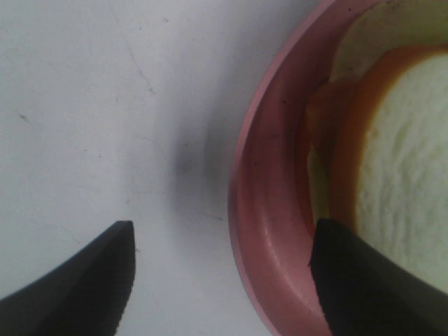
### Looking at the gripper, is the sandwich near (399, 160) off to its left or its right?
For the sandwich near (399, 160), it's right.

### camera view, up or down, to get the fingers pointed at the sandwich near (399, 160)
Looks like up.

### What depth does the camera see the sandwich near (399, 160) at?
Around 12.1 cm.

